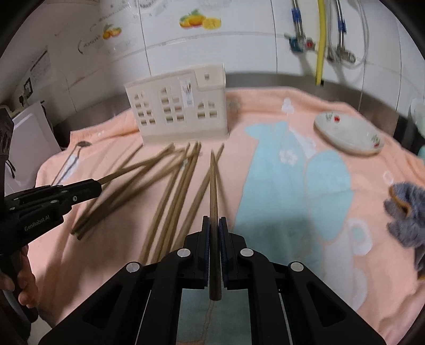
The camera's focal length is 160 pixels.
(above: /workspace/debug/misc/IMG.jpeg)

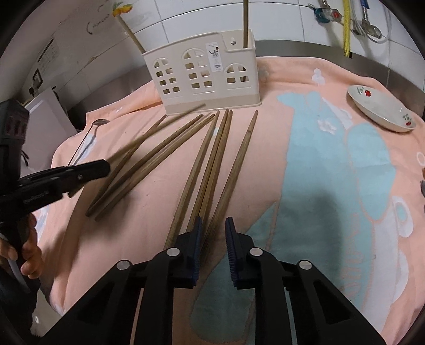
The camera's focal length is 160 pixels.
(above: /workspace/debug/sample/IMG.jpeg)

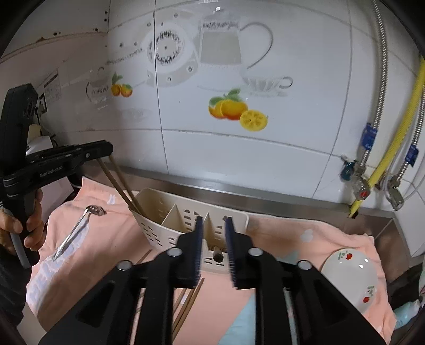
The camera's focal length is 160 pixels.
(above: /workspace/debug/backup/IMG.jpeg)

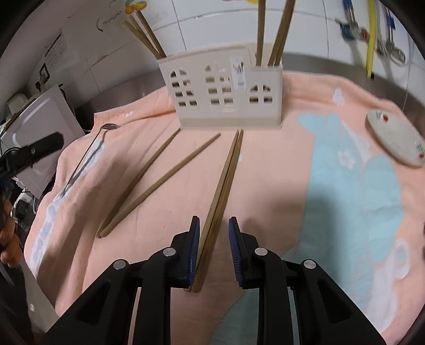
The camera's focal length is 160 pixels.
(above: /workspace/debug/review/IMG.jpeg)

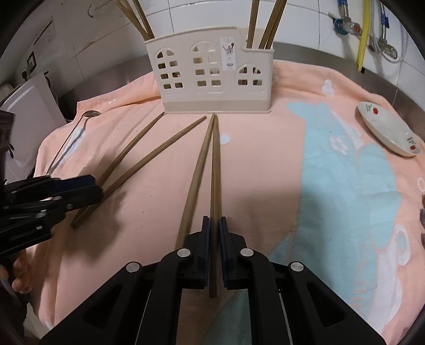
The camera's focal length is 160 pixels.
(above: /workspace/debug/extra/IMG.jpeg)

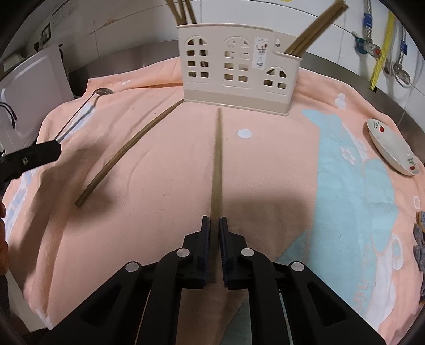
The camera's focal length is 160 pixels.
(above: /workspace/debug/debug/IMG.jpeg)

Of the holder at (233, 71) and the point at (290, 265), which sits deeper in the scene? the holder at (233, 71)
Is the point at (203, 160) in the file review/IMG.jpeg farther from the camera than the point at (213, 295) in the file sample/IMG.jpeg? yep
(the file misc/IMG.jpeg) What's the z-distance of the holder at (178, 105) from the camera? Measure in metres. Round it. 0.27m
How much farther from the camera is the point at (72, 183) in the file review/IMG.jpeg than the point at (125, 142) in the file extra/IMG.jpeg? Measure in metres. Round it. 0.06m
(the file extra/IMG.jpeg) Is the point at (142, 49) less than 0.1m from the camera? nope
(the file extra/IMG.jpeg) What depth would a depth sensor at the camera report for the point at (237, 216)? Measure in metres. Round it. 0.14m
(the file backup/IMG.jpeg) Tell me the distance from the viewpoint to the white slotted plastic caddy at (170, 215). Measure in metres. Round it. 0.28m
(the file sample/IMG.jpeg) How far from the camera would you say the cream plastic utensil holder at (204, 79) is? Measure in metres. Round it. 0.23m
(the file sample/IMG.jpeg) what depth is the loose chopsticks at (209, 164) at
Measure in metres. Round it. 0.18m
